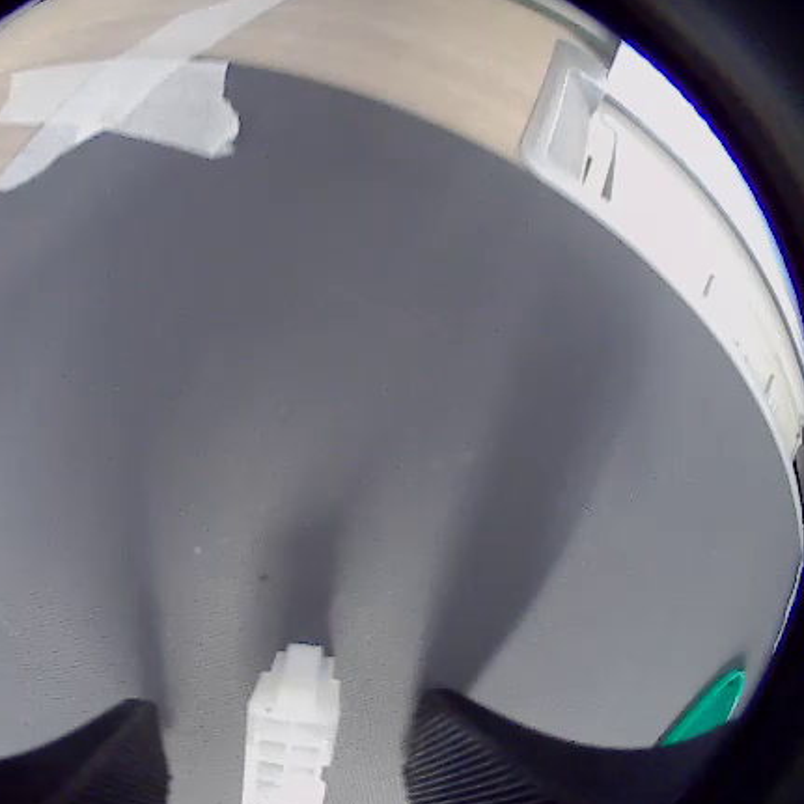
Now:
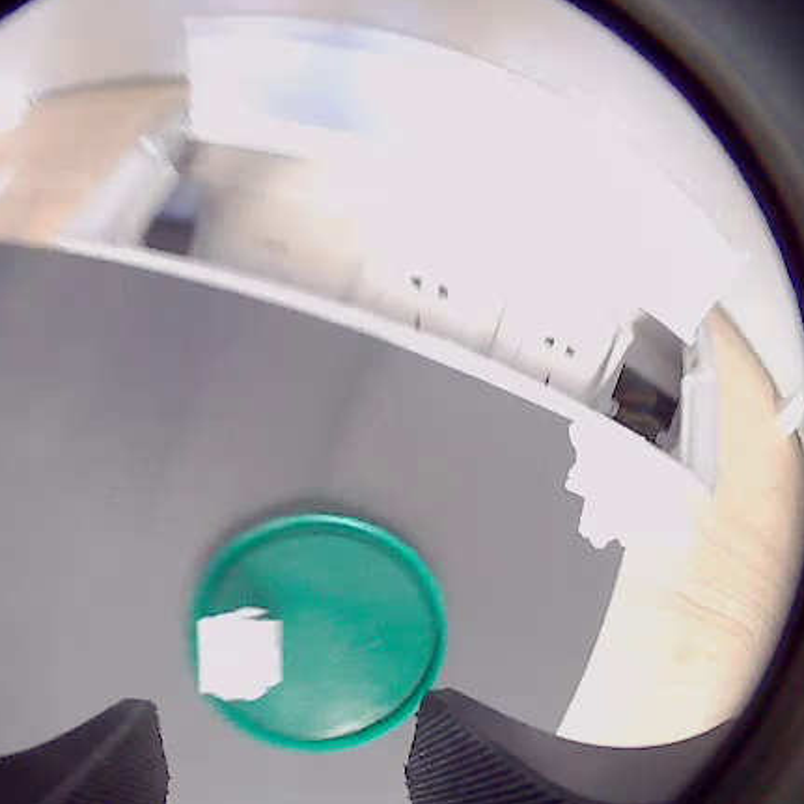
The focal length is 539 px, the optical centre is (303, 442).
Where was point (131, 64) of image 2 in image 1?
out of view
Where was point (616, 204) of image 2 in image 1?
out of view
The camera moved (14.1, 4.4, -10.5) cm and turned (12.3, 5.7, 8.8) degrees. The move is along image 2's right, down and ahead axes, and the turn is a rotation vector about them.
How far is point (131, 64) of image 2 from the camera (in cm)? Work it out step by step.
Same point in image 1: out of view, so can't triangulate
Depth ≈ 19.5 cm
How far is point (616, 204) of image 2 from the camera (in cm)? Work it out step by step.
Same point in image 1: out of view, so can't triangulate
Depth ≈ 16.8 cm
